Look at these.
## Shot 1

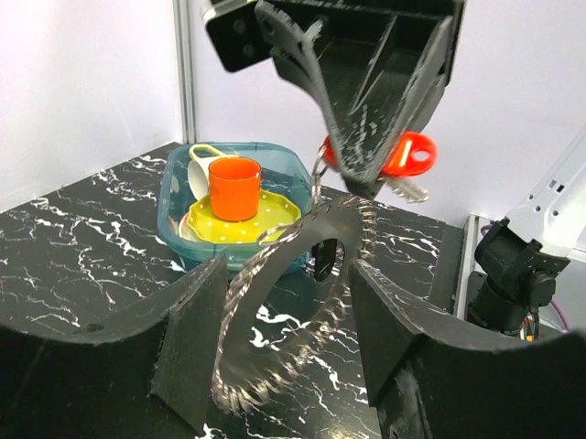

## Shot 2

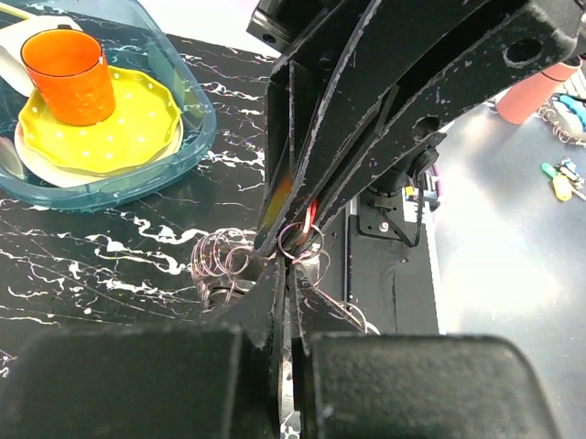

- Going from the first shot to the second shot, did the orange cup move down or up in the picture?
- Up.
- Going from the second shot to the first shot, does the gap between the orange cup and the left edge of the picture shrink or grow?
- Grow.
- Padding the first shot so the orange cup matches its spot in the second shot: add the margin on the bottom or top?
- Bottom.
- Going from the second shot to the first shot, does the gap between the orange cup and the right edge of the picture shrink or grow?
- Shrink.
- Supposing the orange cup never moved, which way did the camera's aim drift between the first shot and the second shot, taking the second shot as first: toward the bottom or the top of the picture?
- The top.
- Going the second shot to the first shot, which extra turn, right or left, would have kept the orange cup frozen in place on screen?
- Right.
